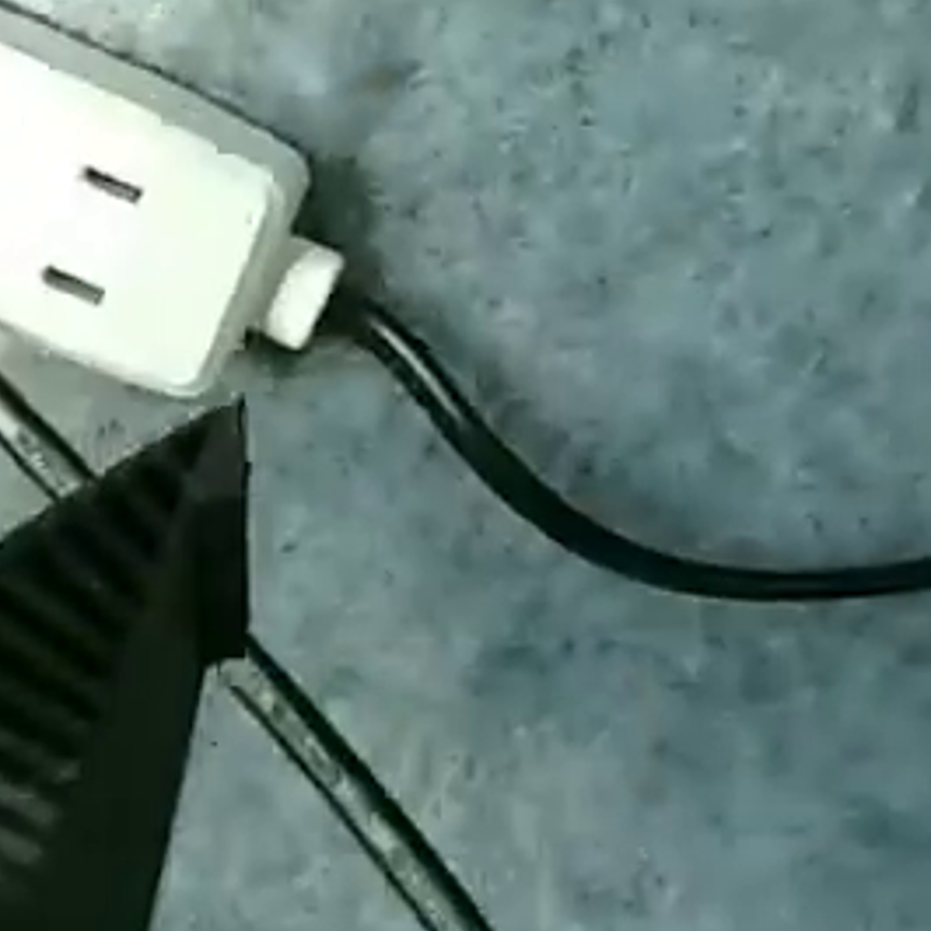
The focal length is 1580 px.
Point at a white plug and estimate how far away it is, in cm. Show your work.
Pixel: (85, 204)
Edge pixels: (23, 334), (141, 73)
Size in pixels = √((141 - 23)² + (334 - 73)²) = 286 px
Physical size ≈ 3.1 cm
Distance = focal length · physical size / size in pixels = 1580 · 3.1 / 286 = 17.1 cm
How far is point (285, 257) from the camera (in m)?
0.17
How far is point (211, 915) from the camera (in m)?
0.20
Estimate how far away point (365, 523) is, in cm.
18.9
